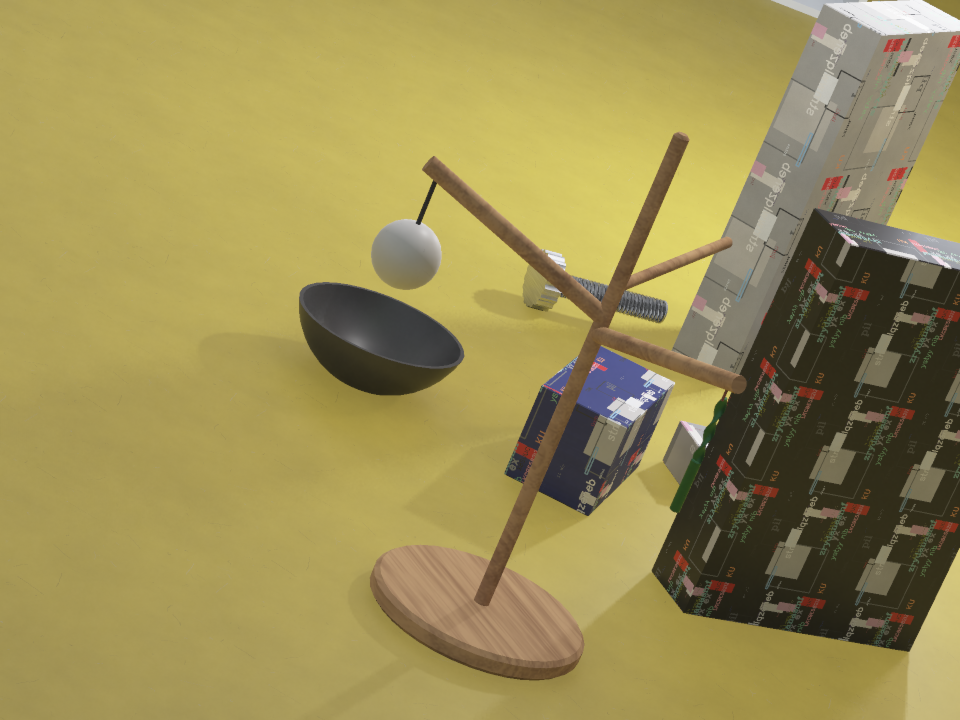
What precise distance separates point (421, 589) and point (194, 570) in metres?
0.15

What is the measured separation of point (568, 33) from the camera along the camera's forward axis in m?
3.56

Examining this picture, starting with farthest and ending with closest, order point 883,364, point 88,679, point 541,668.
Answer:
point 883,364
point 541,668
point 88,679

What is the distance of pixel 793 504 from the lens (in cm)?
228.6

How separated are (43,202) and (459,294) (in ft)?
1.16

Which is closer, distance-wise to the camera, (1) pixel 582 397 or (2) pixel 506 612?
(2) pixel 506 612

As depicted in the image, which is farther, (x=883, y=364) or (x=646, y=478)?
(x=646, y=478)

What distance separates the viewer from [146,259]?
251.4 cm

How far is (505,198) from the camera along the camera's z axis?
297.4cm

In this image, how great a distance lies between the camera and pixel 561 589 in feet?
7.40

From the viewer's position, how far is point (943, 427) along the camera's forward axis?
230.1 cm

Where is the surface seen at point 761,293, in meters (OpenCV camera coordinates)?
(0.223, -0.053, 2.721)

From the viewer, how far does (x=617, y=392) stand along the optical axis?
7.937 feet

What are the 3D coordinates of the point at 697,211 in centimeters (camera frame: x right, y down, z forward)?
(20.0, -13.7, 315.8)

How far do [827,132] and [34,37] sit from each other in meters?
0.68

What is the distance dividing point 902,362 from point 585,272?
2.114 feet

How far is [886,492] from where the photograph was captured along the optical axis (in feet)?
7.58
